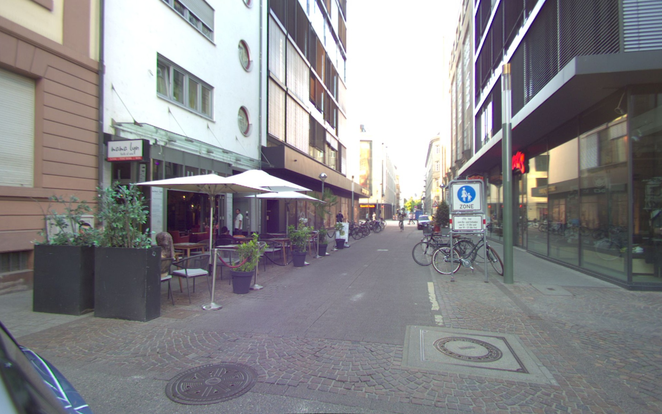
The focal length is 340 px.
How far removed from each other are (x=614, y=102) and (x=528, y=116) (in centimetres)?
172

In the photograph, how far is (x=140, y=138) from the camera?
7961mm

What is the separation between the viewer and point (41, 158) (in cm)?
687

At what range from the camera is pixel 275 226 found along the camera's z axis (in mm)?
18630

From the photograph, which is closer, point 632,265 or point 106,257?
point 106,257

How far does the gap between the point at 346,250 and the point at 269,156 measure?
5679mm

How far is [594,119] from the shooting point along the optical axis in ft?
30.3

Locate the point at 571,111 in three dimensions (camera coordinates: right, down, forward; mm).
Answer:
(6023, -2241, 8452)

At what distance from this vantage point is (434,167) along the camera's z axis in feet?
256

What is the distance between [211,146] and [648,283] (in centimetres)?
1247

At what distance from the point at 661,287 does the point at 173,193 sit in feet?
58.4

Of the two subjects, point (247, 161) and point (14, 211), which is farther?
point (247, 161)

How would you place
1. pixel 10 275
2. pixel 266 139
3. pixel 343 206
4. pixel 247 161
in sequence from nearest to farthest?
1. pixel 10 275
2. pixel 247 161
3. pixel 266 139
4. pixel 343 206

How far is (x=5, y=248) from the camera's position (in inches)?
244

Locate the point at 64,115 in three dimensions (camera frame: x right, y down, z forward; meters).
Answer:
(-5.55, -1.87, 7.31)

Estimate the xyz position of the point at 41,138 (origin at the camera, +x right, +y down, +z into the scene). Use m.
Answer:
(-5.67, -1.32, 6.87)

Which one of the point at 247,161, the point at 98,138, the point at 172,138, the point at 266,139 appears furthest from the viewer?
the point at 266,139

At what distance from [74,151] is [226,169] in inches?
251

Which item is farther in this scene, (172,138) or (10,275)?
(172,138)

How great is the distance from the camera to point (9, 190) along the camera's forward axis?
246 inches

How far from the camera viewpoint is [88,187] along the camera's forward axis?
784 cm

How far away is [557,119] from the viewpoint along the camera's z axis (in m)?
9.18

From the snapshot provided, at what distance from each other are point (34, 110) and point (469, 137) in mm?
26385
